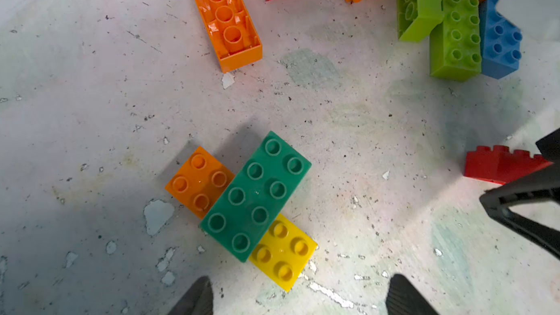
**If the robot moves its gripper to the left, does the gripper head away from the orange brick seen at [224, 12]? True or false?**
false

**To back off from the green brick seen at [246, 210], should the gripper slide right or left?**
right

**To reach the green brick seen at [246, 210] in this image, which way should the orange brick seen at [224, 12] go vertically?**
down

